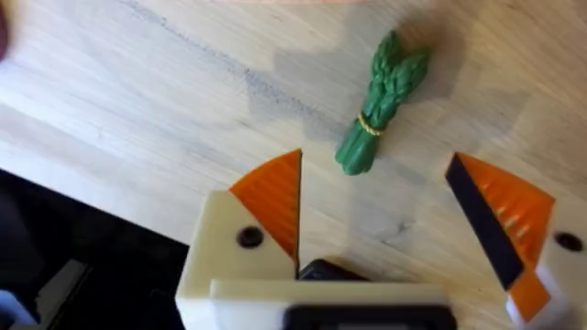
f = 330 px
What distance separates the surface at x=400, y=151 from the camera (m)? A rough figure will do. Somewhere near 0.24m.
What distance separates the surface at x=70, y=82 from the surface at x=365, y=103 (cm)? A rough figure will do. approx 21cm
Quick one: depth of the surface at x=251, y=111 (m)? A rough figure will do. It's roughly 0.24m from the lens.
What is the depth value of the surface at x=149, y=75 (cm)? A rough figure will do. The depth is 23cm.
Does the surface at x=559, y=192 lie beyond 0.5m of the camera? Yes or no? no
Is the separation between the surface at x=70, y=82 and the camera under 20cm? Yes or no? no
